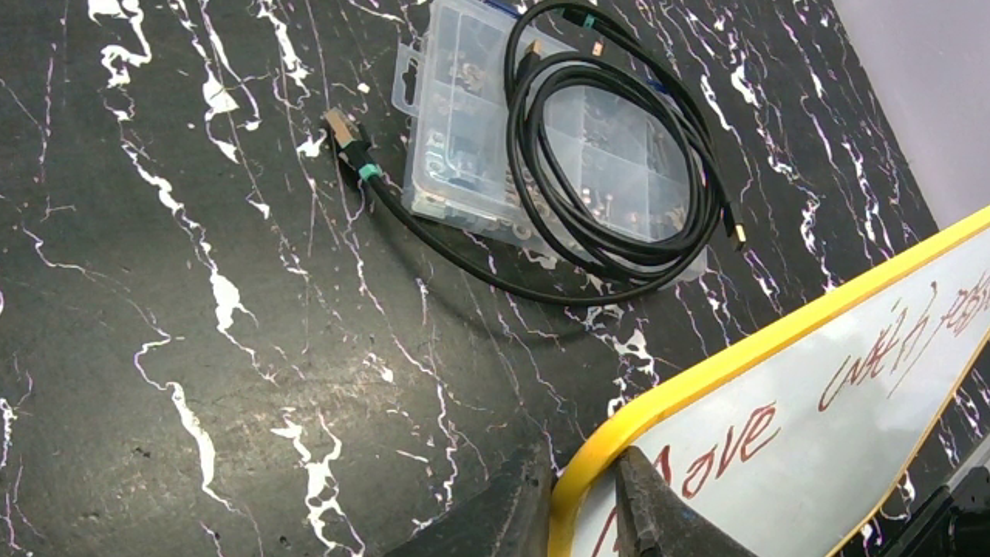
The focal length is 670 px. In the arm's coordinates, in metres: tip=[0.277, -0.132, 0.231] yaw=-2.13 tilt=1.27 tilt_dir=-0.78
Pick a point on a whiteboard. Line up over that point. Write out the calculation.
Whiteboard: pixel (783, 430)
Spot straight below the gripper: (580, 451)
Error right in the image: about 0.089 m
Error up in the image: about 0.019 m
Image right, in the arm's axes = (cos(yaw), sin(yaw)) = (cos(-2.13), sin(-2.13)) = (-0.531, -0.848)
Image up, in the arm's axes = (-sin(yaw), cos(yaw)) = (0.848, -0.531)
Move = error right * image right + error up * image up = 0.089 * (-0.531, -0.848) + 0.019 * (0.848, -0.531) = (-0.031, -0.086) m
Target = tip + move = (0.277, -0.132) + (-0.031, -0.086) = (0.246, -0.218) m
Distance to move = sqrt((-0.031)^2 + (-0.086)^2) = 0.091 m
Lined up before the move (within 0.02 m)? 0.091 >= 0.02, so no
